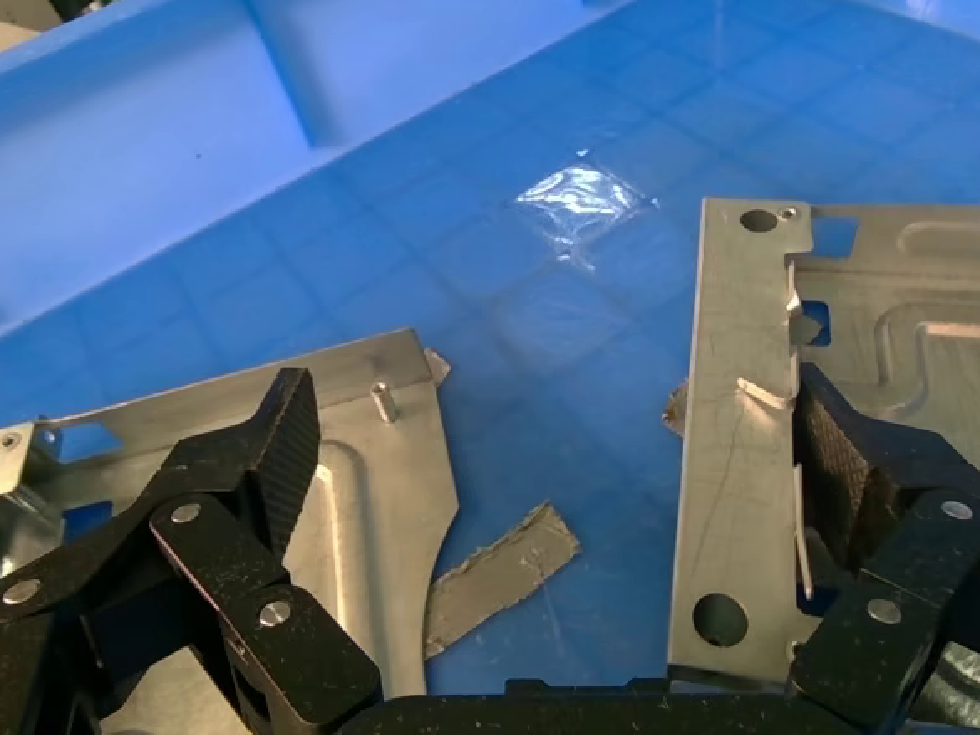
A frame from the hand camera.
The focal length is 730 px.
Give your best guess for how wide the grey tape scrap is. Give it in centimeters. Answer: Roughly 1.3 cm.
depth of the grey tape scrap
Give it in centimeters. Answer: Roughly 14.9 cm.
